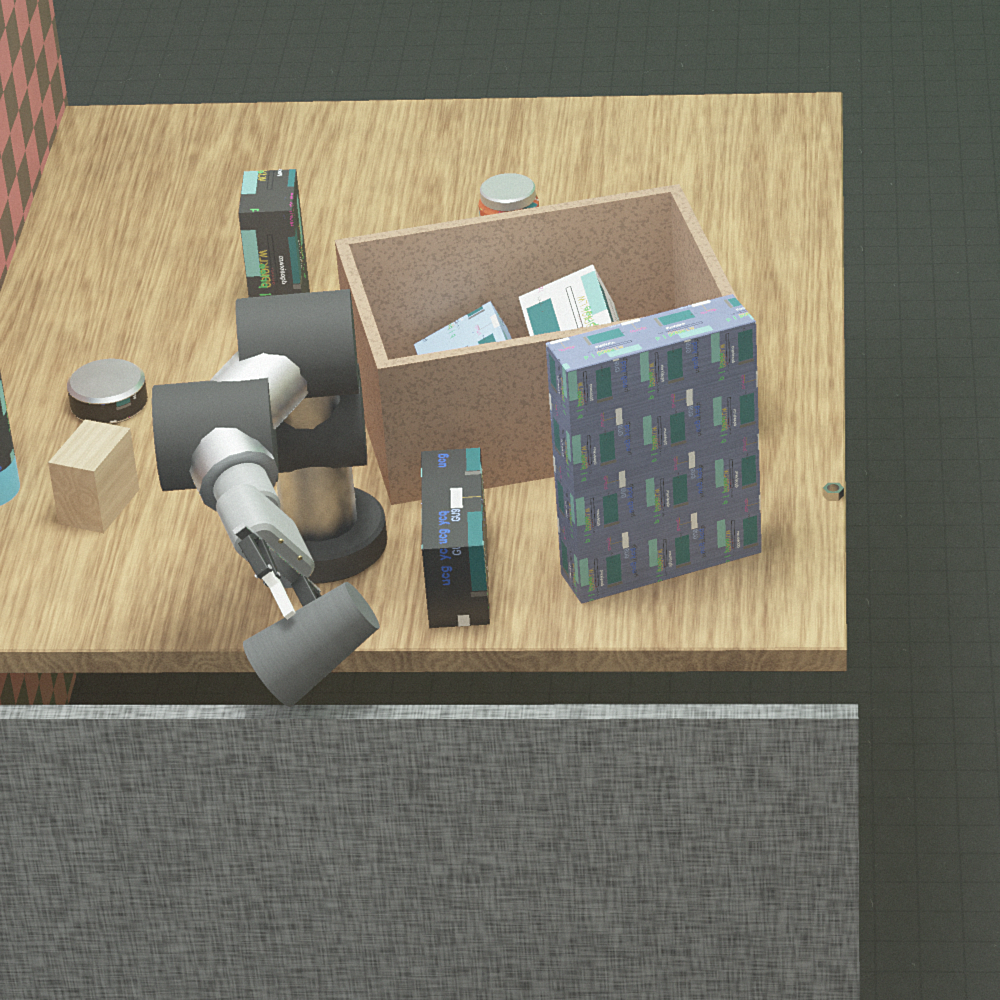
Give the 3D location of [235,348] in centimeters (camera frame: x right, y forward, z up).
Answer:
(-29.4, 391.0, 16.9)

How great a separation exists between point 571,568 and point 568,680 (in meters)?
0.88

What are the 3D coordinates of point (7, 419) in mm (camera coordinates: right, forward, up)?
(-513, 3663, 84)

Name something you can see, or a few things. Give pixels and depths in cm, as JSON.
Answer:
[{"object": "block", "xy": [94, 476], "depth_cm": 359.7}]

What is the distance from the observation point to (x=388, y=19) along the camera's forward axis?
228.45 inches

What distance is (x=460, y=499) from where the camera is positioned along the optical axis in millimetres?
3479

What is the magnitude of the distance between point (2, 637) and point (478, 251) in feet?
2.24

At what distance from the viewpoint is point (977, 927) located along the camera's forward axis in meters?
3.95

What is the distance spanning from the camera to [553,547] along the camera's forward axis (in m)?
3.57

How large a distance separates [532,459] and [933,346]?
1.39 meters

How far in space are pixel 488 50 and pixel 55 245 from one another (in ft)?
5.62

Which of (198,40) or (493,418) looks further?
(198,40)

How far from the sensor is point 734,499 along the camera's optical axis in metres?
3.49

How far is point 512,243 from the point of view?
3.79 meters

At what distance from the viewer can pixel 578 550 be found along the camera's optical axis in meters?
3.45

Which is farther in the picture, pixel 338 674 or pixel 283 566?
pixel 338 674

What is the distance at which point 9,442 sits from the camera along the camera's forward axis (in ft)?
12.05

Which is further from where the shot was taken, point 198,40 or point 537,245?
point 198,40
